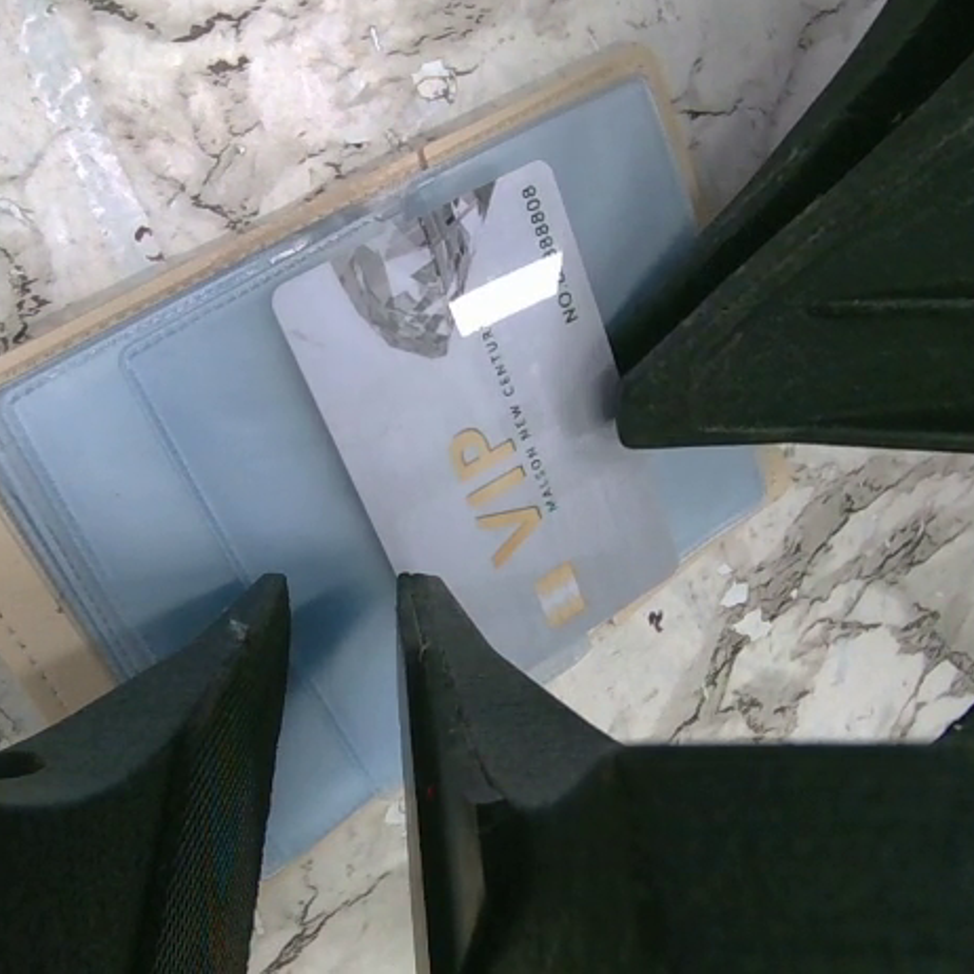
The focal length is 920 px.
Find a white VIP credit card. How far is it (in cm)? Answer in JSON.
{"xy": [441, 325], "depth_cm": 15.3}
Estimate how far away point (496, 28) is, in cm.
17.0
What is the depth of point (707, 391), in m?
0.153
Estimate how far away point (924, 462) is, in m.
0.244
